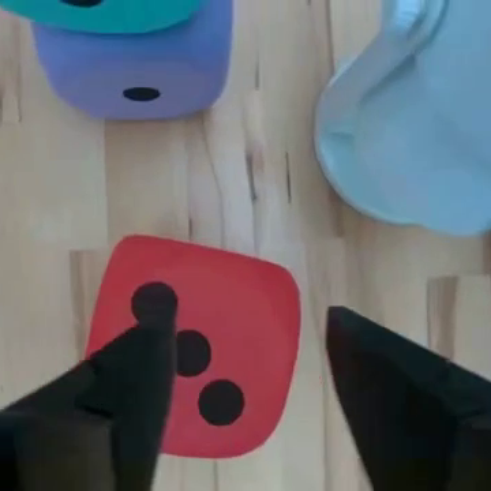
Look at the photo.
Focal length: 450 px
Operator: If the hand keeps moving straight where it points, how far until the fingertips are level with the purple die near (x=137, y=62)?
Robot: Roughly 9.4 centimetres.
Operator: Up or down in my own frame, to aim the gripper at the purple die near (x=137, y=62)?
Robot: Up.
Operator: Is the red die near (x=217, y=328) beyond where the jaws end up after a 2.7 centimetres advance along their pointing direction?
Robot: Yes.
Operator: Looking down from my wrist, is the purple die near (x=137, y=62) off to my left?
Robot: Yes.
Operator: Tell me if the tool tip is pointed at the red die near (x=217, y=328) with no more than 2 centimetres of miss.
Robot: No.
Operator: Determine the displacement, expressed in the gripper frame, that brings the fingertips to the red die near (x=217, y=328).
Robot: 0.8 centimetres left, 2.9 centimetres down, 4.7 centimetres forward.
